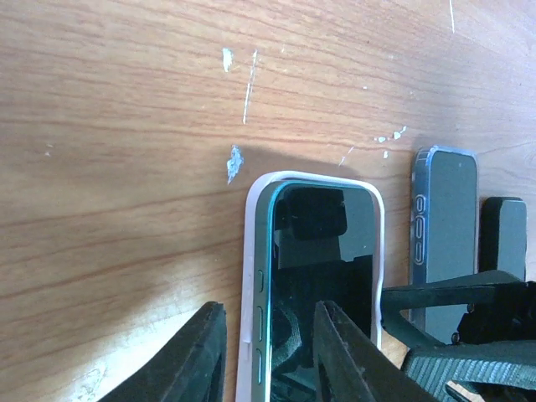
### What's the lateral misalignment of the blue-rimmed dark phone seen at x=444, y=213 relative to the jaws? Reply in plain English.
Seen from the wrist camera, the blue-rimmed dark phone seen at x=444, y=213 is offset from the fingertips by 4.3 in to the right.

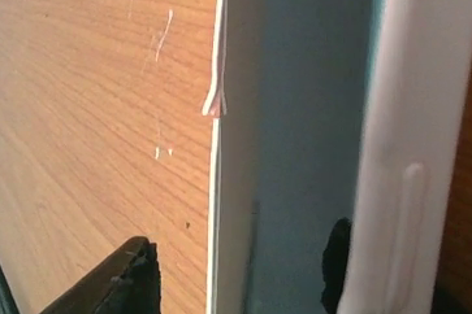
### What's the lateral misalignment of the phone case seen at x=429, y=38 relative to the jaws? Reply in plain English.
Seen from the wrist camera, the phone case seen at x=429, y=38 is offset from the fingertips by 0.6 in to the right.

